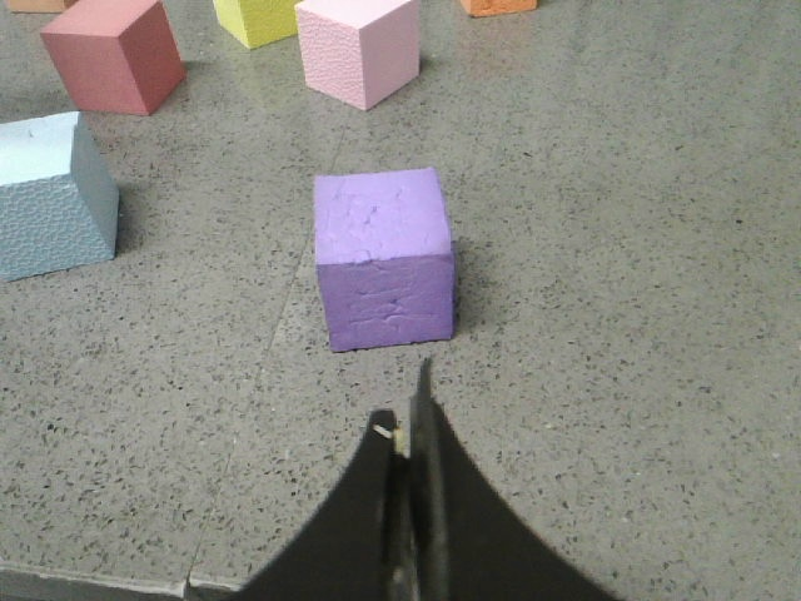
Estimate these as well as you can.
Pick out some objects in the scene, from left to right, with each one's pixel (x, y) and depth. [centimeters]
- light blue cube: [59, 197]; 31.3 cm
- pink cube: [114, 56]; 41.8 cm
- pink cube: [358, 53]; 40.9 cm
- purple cube: [384, 257]; 25.4 cm

